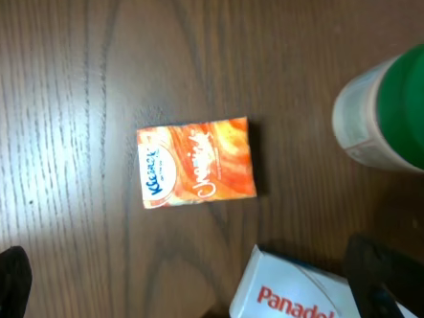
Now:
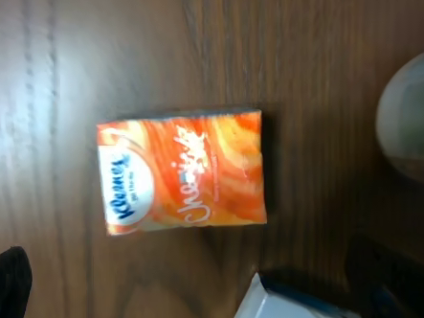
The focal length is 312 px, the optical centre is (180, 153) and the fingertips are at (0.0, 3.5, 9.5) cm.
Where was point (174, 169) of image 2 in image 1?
[189, 158]
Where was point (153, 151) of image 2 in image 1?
[175, 146]
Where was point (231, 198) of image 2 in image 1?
[229, 177]
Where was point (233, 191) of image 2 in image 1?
[230, 171]
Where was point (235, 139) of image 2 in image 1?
[230, 135]
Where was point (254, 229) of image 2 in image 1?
[251, 208]
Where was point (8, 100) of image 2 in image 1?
[72, 121]
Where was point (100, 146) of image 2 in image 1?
[138, 144]
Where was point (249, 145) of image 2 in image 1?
[240, 139]
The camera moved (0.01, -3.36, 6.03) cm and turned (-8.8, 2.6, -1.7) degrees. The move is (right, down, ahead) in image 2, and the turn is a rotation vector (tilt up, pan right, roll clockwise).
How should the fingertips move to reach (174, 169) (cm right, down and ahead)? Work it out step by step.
In image 1: (189, 158)
Lens distortion: small
Without the rotation = (189, 158) rotated by (8.8, -2.6, 1.7) degrees = (175, 110)
Shift in y = 110 - 169 = -59 px
Pixels from centre = 110 - 153 = -43 px
Depth = (focal length * move down - pixels from centre * move ahead) / shift = (312 * (-3.36) - (-43) * 6.03) / (-59) = (-1048.32 - (-259.29)) / (-59) = -789.03 / (-59) = 13.4 cm
Right of the camera = (x - centre x) * depth / focal length = (174 - 180) * 13.4 / 312 = -0.3 cm
Down from the camera = (y - centre y) * depth / focal length = (169 - 153) * 13.4 / 312 = 0.7 cm
Offset = (right, down, depth) - fingertips = (-0.3, 0.7, 13.4) - (0.0, 3.5, 9.5) = (-0.3, -2.8, 3.9) cm
Would the fingertips close on that exact spot? no
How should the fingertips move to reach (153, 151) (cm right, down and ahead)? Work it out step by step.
In image 1: (175, 146)
Lens distortion: small
Without the rotation = (175, 146) rotated by (8.8, -2.6, 1.7) degrees = (162, 97)
Shift in y = 97 - 151 = -54 px
Pixels from centre = 97 - 153 = -56 px
Depth = (focal length * move down - pixels from centre * move ahead) / shift = (312 * (-3.36) - (-56) * 6.03) / (-54) = (-1048.32 - (-337.68)) / (-54) = -710.64 / (-54) = 13.2 cm
Right of the camera = (x - centre x) * depth / focal length = (153 - 180) * 13.2 / 312 = -1.1 cm
Down from the camera = (y - centre y) * depth / focal length = (151 - 153) * 13.2 / 312 = -0.1 cm
Offset = (right, down, depth) - fingertips = (-1.1, -0.1, 13.2) - (0.0, 3.5, 9.5) = (-1.1, -3.6, 3.7) cm
Would the fingertips close on that exact spot? no
